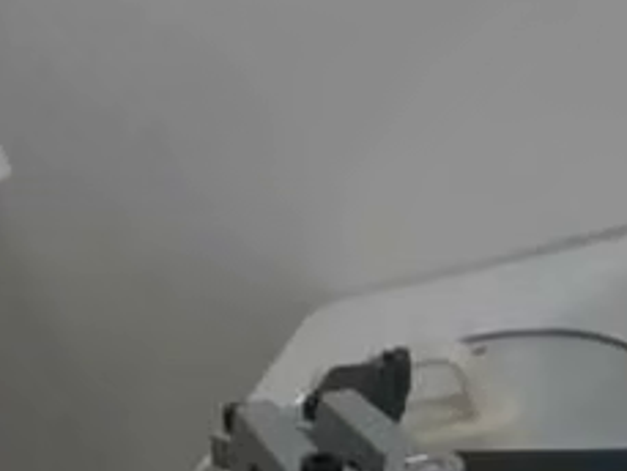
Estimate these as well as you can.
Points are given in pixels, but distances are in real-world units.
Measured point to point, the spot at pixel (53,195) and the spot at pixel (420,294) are 13 in apart.
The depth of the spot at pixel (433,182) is 29 in.
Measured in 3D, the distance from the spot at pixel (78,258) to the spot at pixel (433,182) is 12 in.
